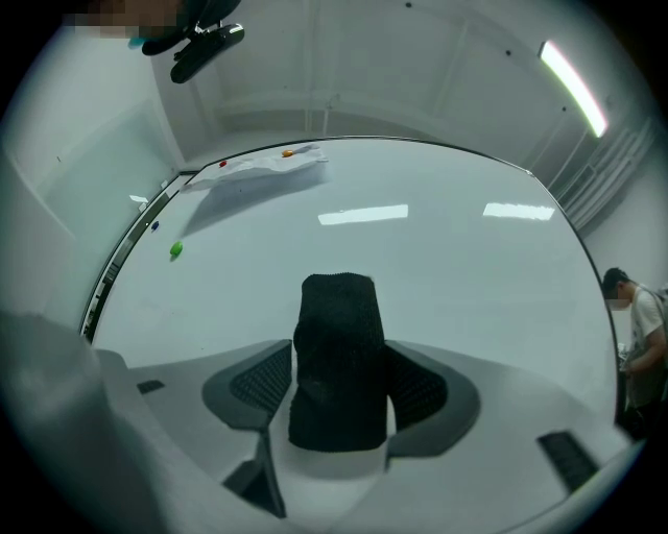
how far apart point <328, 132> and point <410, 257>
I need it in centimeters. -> 198.3
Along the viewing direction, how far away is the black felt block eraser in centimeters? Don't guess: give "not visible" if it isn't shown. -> 8.9
